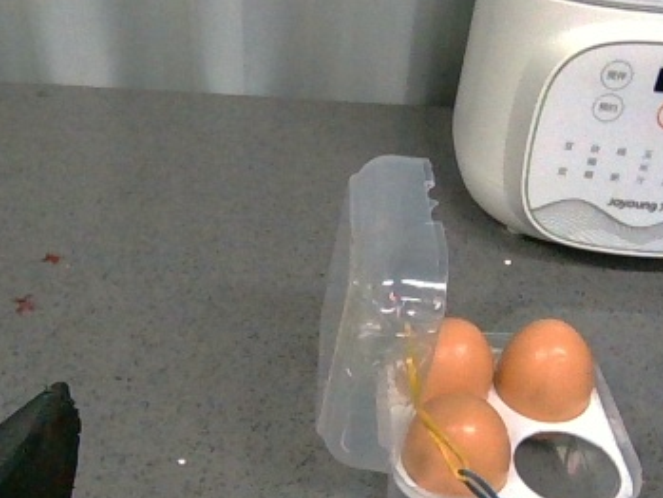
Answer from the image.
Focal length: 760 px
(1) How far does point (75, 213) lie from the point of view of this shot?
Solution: 51.4 cm
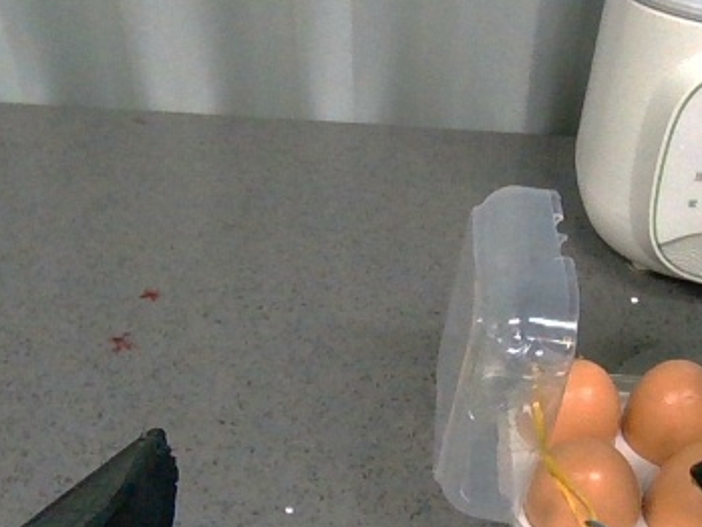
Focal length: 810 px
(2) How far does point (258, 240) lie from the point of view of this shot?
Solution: 54.5 cm
